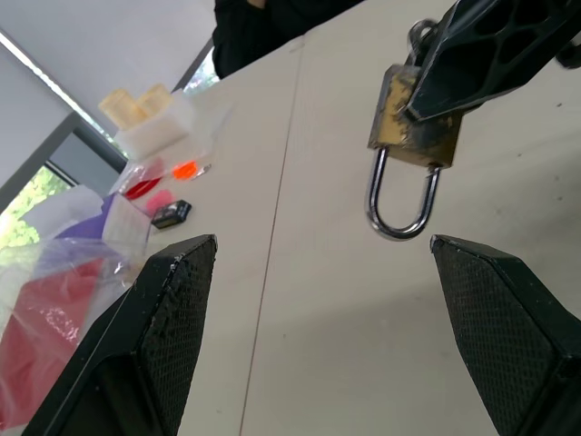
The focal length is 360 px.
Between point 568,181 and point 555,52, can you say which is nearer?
point 555,52

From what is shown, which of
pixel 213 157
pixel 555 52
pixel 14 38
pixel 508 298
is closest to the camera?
pixel 508 298

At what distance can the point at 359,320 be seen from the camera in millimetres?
222

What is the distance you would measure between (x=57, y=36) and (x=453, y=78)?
104.8 centimetres

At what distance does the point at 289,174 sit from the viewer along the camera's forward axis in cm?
36.6

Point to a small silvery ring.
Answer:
(417, 32)

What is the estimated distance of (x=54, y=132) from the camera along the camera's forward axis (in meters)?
0.790

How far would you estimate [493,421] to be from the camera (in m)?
0.072

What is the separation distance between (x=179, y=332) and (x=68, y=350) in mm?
265

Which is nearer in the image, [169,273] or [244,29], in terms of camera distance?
[169,273]

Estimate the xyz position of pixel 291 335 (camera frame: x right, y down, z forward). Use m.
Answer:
(0.001, 0.078, 0.242)

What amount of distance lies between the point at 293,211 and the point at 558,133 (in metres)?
0.202

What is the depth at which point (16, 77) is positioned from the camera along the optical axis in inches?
30.35

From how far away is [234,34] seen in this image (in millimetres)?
863

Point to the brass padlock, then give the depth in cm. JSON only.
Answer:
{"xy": [395, 123], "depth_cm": 9.7}

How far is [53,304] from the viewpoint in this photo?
0.296 meters

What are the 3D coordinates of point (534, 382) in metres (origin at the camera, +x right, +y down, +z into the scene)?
(0.042, 0.028, 0.061)

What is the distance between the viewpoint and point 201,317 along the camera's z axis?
0.279 feet

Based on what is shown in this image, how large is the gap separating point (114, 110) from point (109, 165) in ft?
1.177
